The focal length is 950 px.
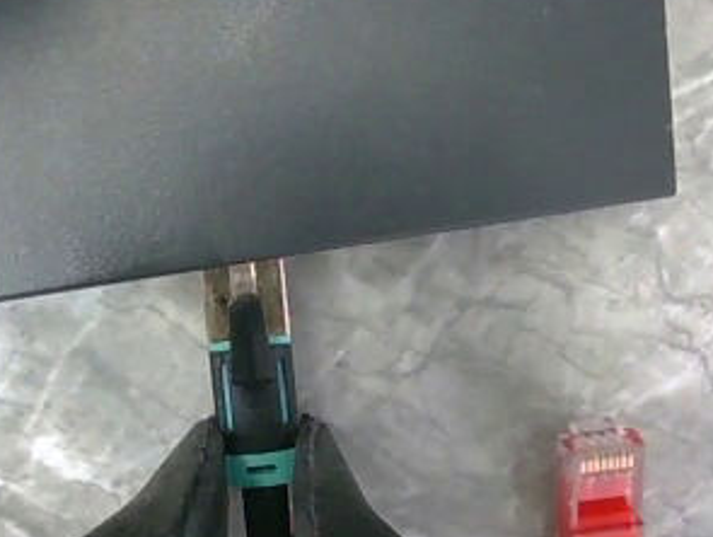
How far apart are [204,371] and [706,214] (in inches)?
3.27

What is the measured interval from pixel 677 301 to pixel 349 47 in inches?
2.85

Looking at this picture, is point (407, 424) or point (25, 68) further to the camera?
point (407, 424)

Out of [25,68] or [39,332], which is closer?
[25,68]

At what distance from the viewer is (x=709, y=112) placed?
15.2 centimetres

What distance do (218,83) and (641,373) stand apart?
8.5cm

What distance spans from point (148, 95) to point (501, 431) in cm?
7.9

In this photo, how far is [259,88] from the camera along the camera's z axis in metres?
0.118

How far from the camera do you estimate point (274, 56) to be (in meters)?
0.117

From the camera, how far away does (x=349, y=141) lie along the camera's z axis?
120 millimetres

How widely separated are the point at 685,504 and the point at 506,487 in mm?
31

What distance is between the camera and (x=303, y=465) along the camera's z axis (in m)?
0.122

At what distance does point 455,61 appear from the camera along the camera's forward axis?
0.394ft

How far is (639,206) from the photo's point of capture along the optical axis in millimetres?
153

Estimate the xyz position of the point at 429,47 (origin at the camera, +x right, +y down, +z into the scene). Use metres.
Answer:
(0.009, -0.027, 0.120)

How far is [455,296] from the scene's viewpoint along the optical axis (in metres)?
0.151

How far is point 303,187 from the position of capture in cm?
12.0

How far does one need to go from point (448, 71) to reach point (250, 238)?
3.2 centimetres

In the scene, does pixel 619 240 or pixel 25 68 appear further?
pixel 619 240

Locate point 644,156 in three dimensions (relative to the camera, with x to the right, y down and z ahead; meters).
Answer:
(0.036, -0.014, 0.124)

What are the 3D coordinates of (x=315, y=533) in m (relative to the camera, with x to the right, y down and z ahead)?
(-0.004, 0.027, 0.097)
